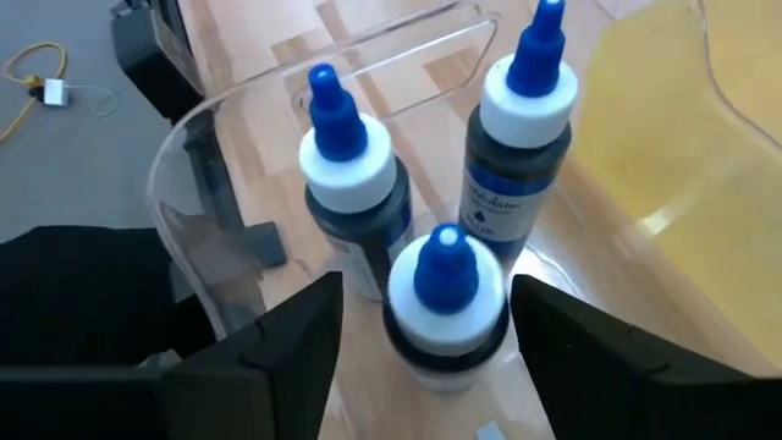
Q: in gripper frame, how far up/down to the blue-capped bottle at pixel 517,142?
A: up 0.036 meters
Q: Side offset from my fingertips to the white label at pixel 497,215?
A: right 0.030 meters
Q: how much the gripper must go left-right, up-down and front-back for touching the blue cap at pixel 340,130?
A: left 0.023 meters, then up 0.043 meters, then forward 0.003 meters
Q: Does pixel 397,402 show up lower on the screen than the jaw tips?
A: yes
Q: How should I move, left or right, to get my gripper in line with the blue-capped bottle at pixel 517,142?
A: right
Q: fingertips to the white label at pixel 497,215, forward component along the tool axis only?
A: 0.049 meters
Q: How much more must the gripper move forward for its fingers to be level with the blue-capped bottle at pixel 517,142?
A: 0.025 meters
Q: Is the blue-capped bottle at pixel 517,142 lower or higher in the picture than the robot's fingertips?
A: higher
